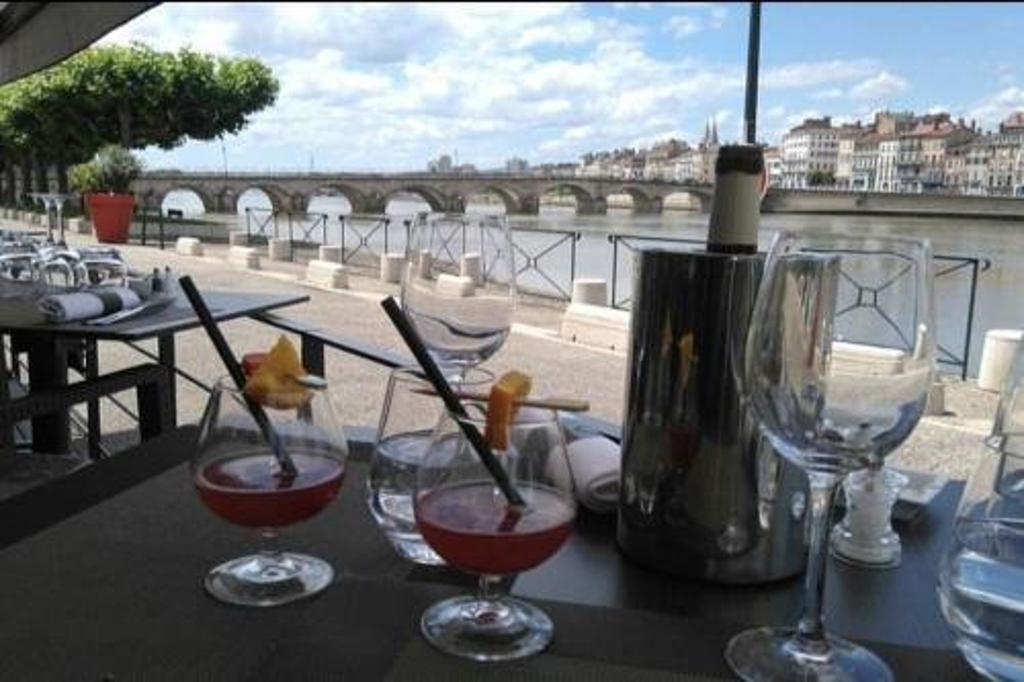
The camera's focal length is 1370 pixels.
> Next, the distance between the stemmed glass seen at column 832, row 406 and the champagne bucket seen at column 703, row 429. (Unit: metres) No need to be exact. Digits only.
0.10
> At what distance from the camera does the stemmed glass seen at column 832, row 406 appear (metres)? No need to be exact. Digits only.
0.70
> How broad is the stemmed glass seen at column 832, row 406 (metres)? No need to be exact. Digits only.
0.09
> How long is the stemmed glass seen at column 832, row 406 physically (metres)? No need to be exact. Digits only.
0.23
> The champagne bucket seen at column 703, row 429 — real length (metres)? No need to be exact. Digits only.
0.19
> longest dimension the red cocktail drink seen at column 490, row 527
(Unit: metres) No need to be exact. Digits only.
0.08
